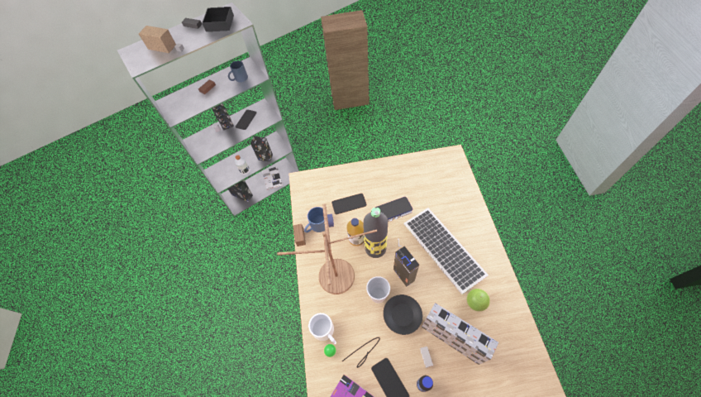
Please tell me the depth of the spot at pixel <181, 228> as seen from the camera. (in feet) 8.3
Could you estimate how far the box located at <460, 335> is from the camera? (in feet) 3.6
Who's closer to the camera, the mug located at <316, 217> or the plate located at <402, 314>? plate
